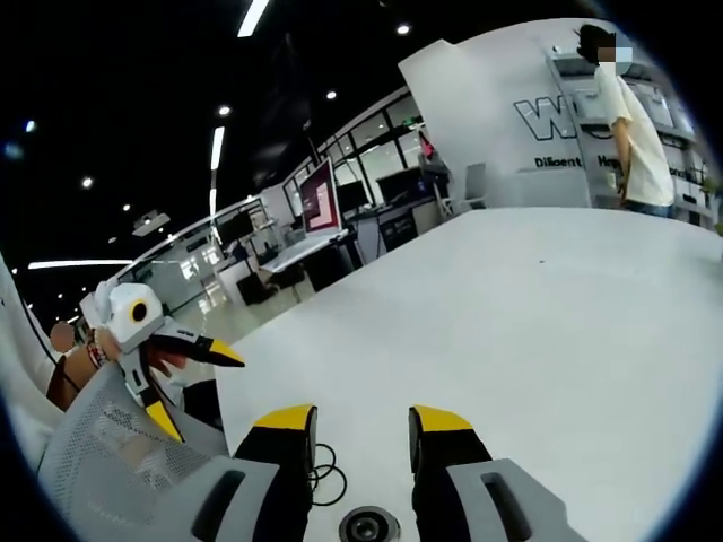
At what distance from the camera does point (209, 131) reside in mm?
2106

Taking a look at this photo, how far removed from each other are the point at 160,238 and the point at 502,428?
5.838 m

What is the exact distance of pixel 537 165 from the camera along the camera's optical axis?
5.123 feet

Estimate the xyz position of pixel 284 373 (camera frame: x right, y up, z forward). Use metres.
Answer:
(-0.125, -0.129, 0.344)

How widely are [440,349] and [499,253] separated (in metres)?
0.333

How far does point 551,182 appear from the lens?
845 mm

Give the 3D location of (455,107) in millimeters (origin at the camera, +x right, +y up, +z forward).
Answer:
(914, 1823, 1729)

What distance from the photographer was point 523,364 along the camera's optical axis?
0.681ft

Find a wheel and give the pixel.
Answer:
(367,525)

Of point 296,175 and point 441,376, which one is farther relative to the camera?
point 296,175

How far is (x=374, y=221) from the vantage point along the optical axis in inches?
83.43

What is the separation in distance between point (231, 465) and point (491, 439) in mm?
194

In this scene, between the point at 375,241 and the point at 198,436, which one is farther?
the point at 375,241

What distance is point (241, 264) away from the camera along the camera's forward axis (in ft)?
11.272

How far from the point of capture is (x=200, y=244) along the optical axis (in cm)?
408.6

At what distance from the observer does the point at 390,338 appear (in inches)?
13.58

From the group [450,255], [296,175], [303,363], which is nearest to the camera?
[303,363]

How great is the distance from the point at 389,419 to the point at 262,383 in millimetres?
220
